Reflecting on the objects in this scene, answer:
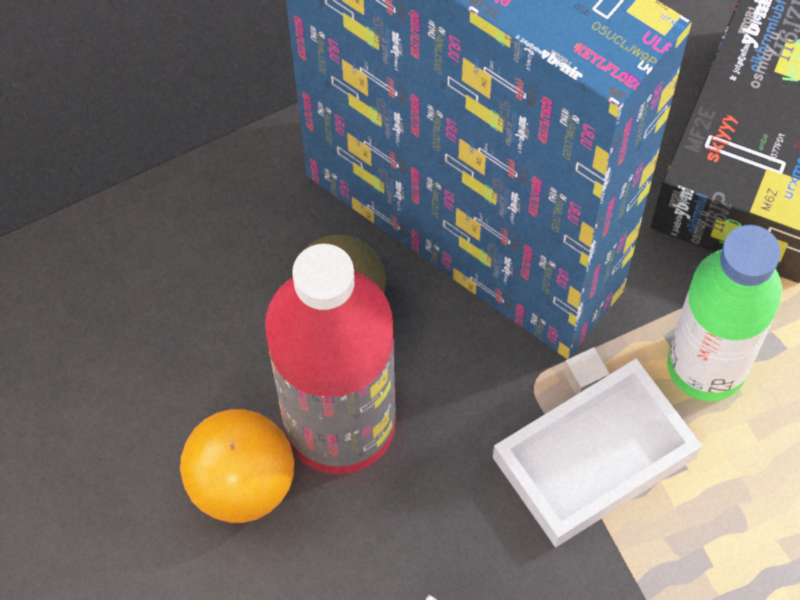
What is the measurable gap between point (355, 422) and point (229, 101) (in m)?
0.511

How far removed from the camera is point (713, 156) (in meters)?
1.080

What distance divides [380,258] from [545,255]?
0.516 ft

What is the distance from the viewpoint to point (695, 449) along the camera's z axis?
3.442ft

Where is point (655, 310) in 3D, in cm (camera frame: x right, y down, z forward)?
(15.8, 0.7, 110.9)

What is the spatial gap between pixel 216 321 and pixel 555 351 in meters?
0.210

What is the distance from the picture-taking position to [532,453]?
3.503ft

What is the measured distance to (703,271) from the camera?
3.235 feet

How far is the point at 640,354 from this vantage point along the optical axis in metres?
1.097

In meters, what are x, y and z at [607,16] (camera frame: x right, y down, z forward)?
(0.097, -0.133, 0.839)

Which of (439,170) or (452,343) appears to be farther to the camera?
(452,343)

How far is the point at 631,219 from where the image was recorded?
3.280 ft

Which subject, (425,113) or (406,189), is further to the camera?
(406,189)

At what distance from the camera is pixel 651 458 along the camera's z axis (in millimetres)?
1066

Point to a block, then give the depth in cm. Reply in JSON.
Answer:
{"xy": [584, 370], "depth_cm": 107.2}

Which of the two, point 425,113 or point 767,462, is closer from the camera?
point 425,113

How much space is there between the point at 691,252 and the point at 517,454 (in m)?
0.176

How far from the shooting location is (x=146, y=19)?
1.287 m
